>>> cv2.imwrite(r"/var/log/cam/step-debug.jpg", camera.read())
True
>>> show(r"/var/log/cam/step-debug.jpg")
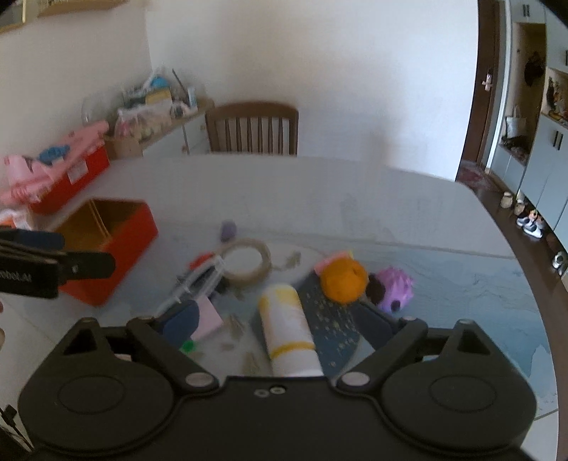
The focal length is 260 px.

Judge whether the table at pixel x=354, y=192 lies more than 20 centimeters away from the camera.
Yes.
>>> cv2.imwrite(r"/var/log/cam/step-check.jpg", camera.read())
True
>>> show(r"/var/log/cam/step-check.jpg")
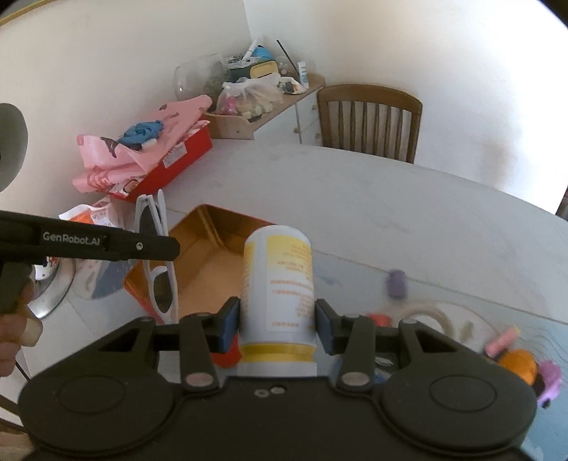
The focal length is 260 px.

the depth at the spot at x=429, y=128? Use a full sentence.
As far as I can tell, the spot at x=429, y=128 is 93.5 centimeters from the camera.
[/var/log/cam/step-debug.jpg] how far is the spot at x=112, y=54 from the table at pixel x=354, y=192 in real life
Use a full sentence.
As the crow flies, the table at pixel x=354, y=192 to the spot at x=112, y=54 is 116.9 centimeters.
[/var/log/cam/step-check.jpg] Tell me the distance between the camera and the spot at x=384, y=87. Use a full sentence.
The estimated depth of the spot at x=384, y=87 from the camera is 87.3 centimeters.
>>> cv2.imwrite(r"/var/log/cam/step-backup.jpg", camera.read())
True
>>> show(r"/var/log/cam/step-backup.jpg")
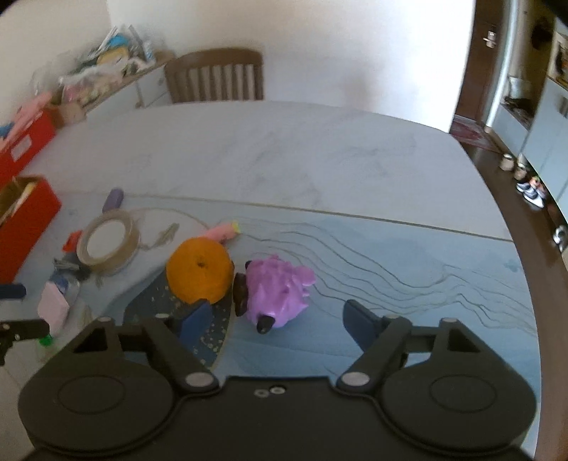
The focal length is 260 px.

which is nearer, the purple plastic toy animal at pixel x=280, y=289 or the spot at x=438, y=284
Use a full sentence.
Of the purple plastic toy animal at pixel x=280, y=289 and the spot at x=438, y=284, the one in front from the camera's view is the purple plastic toy animal at pixel x=280, y=289.
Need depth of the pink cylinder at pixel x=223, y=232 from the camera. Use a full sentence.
Along the camera's viewing axis, the pink cylinder at pixel x=223, y=232 is 24.7 centimeters out.
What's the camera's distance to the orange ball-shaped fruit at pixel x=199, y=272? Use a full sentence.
The orange ball-shaped fruit at pixel x=199, y=272 has a depth from the camera of 18.0 centimeters.
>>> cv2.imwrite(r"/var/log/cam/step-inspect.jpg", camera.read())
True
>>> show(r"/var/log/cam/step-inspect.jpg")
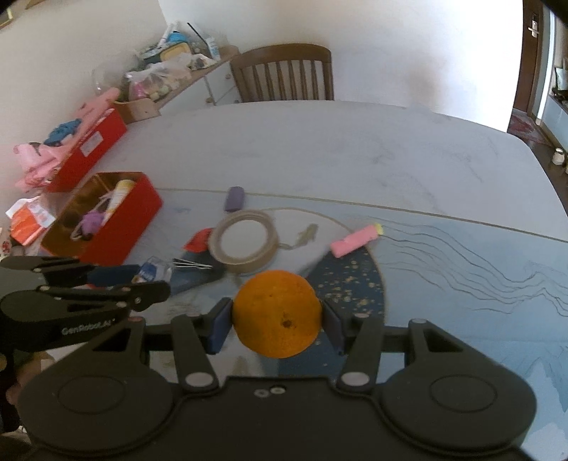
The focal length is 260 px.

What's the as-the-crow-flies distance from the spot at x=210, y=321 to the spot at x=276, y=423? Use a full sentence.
As the crow flies, the spot at x=210, y=321 to the spot at x=276, y=423 is 6.5 centimeters.
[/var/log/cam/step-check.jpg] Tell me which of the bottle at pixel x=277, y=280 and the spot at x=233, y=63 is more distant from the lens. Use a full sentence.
Measured from the camera, the farther of the bottle at pixel x=277, y=280 and the spot at x=233, y=63 is the spot at x=233, y=63.
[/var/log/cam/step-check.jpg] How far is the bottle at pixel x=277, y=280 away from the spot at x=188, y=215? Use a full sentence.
Measured in 3D, the distance from the bottle at pixel x=277, y=280 to the spot at x=188, y=215 is 30.4 centimeters.
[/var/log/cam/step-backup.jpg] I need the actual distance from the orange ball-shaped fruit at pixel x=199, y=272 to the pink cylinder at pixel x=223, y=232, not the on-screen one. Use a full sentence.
Measured point to point, the orange ball-shaped fruit at pixel x=199, y=272 and the pink cylinder at pixel x=223, y=232 are 7.4 centimeters apart.
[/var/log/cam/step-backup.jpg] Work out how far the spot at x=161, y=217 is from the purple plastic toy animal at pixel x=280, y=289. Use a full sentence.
Measured point to point, the spot at x=161, y=217 and the purple plastic toy animal at pixel x=280, y=289 are 18.6 centimeters apart.
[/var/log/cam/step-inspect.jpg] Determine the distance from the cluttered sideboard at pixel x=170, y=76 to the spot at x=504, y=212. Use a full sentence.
The distance separating the cluttered sideboard at pixel x=170, y=76 and the spot at x=504, y=212 is roughly 97.0 centimeters.
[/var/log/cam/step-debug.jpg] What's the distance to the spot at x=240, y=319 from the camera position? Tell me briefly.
The camera depth at the spot at x=240, y=319 is 29.9 centimeters.
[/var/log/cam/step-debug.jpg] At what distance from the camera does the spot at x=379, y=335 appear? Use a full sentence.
Relative to the camera, the spot at x=379, y=335 sits at a depth of 10.1 centimeters.
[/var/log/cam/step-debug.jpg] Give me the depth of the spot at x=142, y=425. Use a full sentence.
The z-distance from the camera to the spot at x=142, y=425 is 3.7 centimeters.
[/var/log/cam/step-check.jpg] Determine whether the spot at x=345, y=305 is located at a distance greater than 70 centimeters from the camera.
No.
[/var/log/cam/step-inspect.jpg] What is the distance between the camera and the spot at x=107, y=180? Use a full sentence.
Looking through the camera, the spot at x=107, y=180 is about 41.4 centimeters away.
